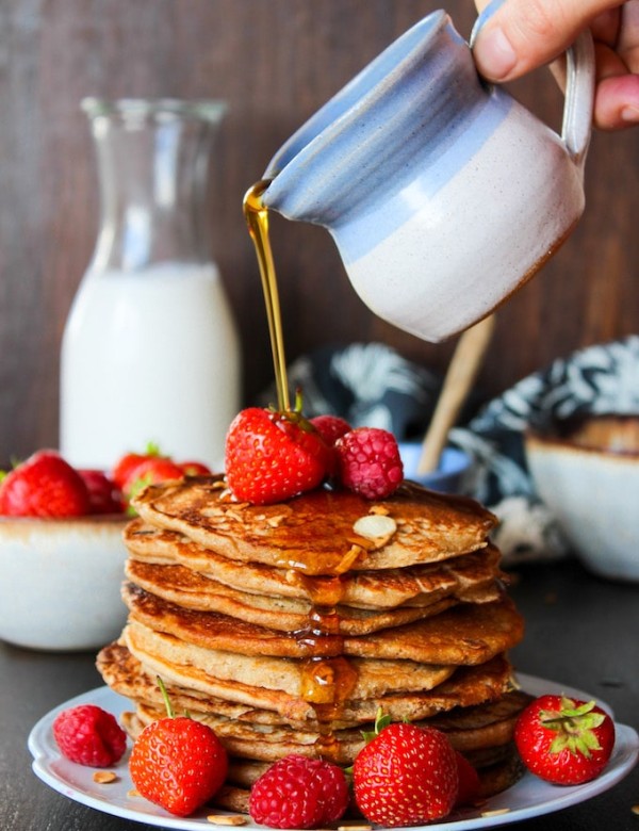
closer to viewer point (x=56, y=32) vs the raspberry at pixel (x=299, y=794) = raspberry at pixel (x=299, y=794)
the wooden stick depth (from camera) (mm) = 818
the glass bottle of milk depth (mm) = 879
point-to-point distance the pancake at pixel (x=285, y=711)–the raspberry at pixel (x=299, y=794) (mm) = 27
